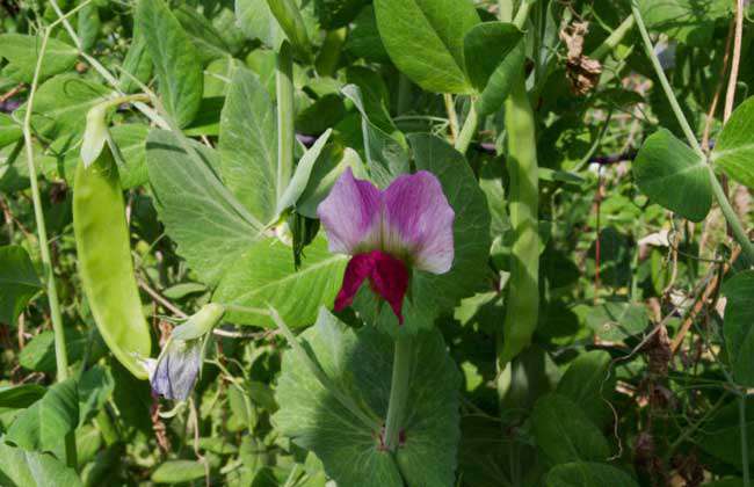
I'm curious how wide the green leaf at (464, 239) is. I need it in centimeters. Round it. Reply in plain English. From the image, the width of the green leaf at (464, 239) is estimated at 4 cm.
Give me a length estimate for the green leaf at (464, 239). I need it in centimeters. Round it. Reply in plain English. The longest visible dimension of the green leaf at (464, 239) is 5 cm.
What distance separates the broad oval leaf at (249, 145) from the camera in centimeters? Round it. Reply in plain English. Seen from the camera, the broad oval leaf at (249, 145) lies at a depth of 39 cm.
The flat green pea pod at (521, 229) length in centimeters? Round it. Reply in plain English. Lengthwise, the flat green pea pod at (521, 229) comes in at around 9 cm.
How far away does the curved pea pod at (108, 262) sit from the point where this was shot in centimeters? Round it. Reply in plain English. From the lens, the curved pea pod at (108, 262) is about 36 cm away.
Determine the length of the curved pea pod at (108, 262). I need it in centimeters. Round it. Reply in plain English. The overall length of the curved pea pod at (108, 262) works out to 6 cm.
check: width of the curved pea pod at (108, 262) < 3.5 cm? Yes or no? Yes.
